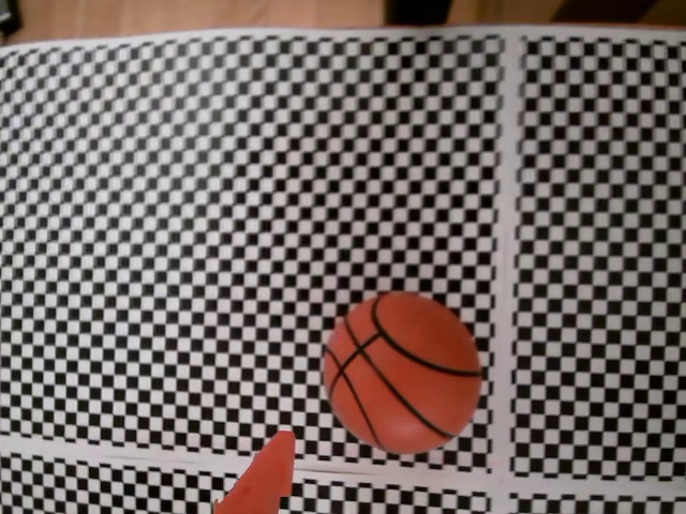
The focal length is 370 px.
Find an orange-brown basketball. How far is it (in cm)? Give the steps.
Position in the image: (401, 358)
Edges: (375, 297), (430, 449)
Span in the image = sqrt((430 - 375)^2 + (449 - 297)^2) = 162 px
True span: about 5.4 cm
Depth = focal length * true span / span in the image = 370 * 5.4 / 162 = 12.3 cm
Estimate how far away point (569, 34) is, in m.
0.171
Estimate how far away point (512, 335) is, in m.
0.171
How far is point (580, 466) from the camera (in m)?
0.169
